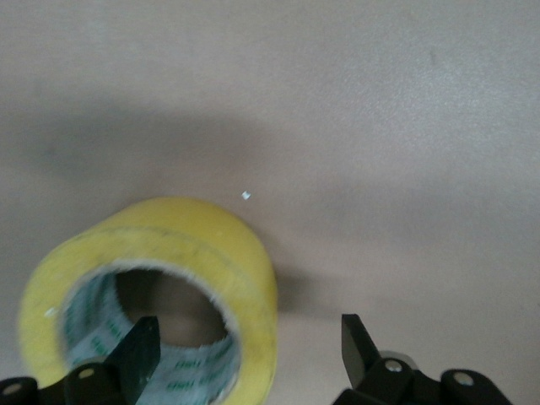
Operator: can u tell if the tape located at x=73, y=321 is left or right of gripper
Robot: left
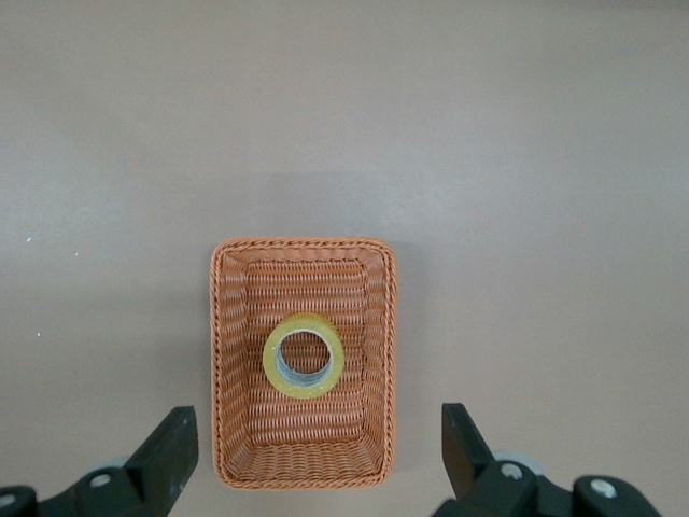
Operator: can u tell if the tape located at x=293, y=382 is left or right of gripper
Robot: left
